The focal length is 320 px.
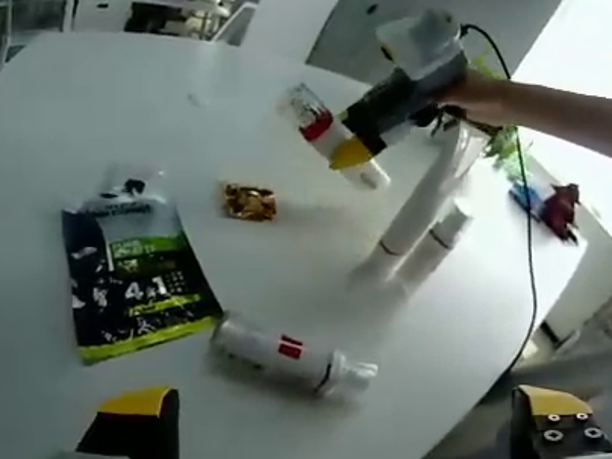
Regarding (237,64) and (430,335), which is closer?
(430,335)

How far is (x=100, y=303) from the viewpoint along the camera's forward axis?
0.198 meters

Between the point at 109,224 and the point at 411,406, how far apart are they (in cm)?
30.9

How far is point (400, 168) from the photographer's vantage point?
2.153 ft

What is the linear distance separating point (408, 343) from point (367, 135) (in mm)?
214

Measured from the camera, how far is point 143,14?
249.9 centimetres

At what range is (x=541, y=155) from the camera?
1.938 meters

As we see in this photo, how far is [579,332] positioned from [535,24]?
2.476m

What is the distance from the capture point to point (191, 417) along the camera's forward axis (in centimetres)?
17.1

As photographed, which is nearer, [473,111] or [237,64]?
[473,111]

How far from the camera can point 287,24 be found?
2529 mm

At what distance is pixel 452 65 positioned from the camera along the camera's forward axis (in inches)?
10.02

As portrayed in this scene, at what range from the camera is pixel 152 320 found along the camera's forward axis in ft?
0.687

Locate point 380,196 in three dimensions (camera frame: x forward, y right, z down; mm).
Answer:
(506, 120, -54)

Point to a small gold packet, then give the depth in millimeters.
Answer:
(247, 203), 356 millimeters

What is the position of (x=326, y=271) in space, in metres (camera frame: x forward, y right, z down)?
(0.324, 0.021, 0.043)

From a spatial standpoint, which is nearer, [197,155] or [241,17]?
[197,155]

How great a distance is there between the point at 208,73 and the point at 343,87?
0.588 metres

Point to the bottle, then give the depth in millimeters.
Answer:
[308,112], 320 millimeters
